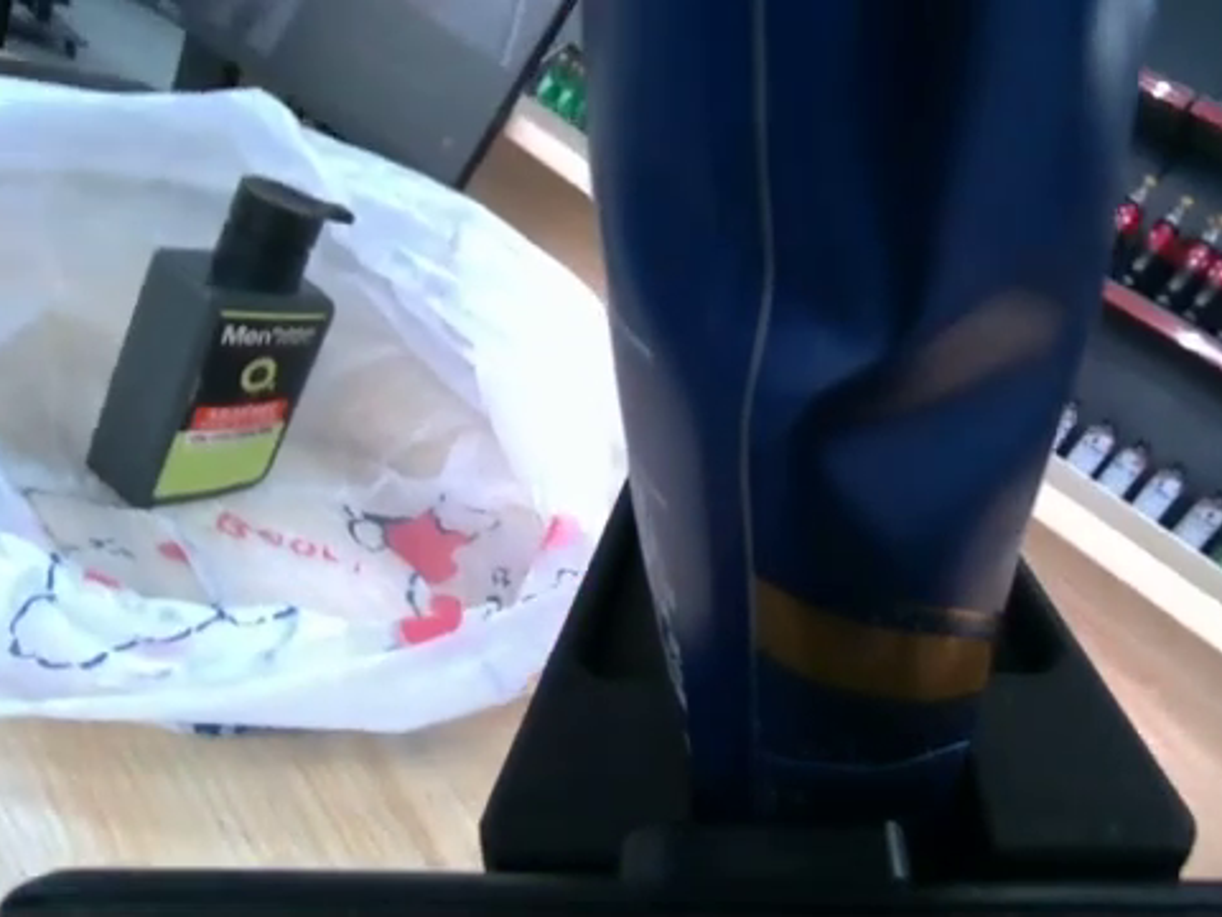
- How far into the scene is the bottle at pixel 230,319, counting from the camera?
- 0.320 m
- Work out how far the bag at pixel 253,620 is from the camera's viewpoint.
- 0.261 m
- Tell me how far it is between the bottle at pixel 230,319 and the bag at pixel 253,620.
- 0.127 m
